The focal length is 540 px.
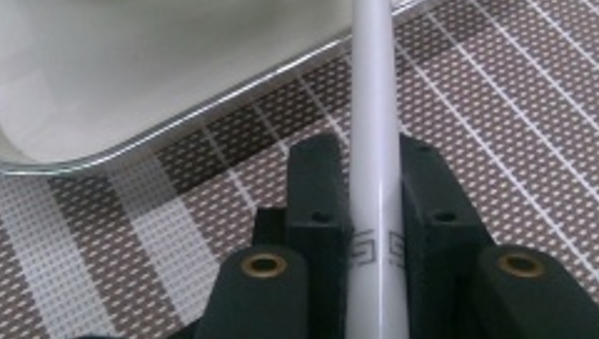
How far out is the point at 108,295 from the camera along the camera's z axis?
0.108 metres

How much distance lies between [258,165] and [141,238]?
0.029 meters

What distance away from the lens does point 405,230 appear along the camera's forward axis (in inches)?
3.36

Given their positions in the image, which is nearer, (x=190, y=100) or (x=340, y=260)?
(x=340, y=260)

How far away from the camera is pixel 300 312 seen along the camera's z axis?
0.208ft

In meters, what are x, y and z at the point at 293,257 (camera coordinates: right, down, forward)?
(-0.001, 0.012, 0.073)

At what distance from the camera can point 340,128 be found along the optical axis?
12.4cm

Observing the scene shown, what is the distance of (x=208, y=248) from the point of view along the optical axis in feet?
0.367

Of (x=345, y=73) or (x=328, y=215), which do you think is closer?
(x=328, y=215)

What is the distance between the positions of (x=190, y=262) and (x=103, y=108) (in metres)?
0.041

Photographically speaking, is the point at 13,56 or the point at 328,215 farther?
the point at 13,56

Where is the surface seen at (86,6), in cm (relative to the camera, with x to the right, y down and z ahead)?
(-5.3, -4.1, 13.3)

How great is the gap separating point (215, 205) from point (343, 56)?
4.8 centimetres

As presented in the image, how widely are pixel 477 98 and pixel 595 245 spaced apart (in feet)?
0.134

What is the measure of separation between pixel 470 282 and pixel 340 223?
0.063 ft

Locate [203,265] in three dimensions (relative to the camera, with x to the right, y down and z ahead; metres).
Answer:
(-0.019, 0.019, 0.110)

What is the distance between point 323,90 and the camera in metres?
0.127

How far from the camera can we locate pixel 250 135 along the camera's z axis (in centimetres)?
12.2

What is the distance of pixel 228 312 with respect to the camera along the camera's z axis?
0.063 metres

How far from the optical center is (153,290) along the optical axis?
0.108 m
